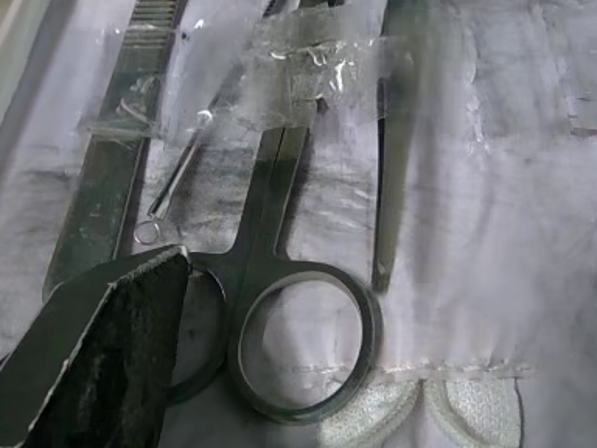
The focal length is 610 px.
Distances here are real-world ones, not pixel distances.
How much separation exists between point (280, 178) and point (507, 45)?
0.05 meters

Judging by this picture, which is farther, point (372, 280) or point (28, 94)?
point (28, 94)

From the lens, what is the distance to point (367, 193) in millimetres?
107

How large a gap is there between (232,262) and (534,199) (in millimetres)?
52

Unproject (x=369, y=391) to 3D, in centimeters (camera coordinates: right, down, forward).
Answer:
(1.0, 2.4, 8.8)

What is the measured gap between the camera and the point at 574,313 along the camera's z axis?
89mm

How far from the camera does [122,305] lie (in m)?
0.08

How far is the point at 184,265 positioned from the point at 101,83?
4.6 centimetres

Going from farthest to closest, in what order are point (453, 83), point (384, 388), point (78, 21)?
1. point (78, 21)
2. point (453, 83)
3. point (384, 388)

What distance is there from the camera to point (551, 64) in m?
0.11

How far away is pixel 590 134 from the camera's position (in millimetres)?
106

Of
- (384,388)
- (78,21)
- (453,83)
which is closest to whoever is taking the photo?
(384,388)

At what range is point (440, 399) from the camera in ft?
0.28

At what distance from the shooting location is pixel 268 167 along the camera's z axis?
0.11 metres

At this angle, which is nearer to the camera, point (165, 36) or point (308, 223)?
point (308, 223)

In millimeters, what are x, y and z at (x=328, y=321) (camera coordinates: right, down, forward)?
(5, 15, 95)

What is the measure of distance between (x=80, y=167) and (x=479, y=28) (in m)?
0.08

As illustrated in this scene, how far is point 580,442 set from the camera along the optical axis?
80 millimetres

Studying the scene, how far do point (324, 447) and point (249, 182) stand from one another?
0.05 meters

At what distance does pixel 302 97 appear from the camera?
0.377ft

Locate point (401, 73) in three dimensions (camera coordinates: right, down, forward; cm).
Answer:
(2.0, -2.9, 11.6)

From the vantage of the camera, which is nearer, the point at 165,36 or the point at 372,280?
the point at 372,280

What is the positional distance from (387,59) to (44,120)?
66 millimetres
